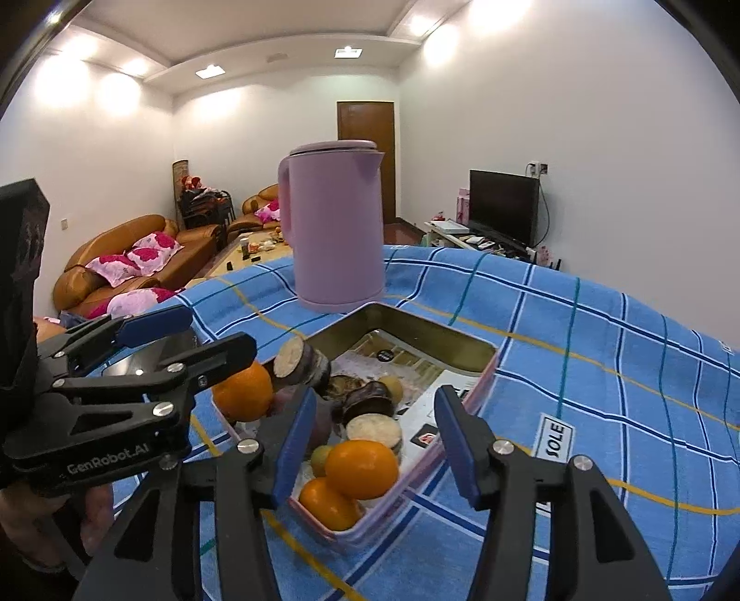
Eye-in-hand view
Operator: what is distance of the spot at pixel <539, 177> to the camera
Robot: 1.42 m.
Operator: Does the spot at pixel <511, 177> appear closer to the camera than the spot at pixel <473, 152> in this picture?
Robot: Yes.
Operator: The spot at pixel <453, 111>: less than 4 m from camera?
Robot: Yes.
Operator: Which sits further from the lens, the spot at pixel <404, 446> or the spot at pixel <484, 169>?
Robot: The spot at pixel <484, 169>.
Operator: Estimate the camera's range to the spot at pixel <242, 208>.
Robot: 3.67 m.
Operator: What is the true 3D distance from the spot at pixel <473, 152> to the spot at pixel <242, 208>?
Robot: 3.24 m.
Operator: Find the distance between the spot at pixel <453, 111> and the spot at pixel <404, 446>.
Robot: 3.03 m.
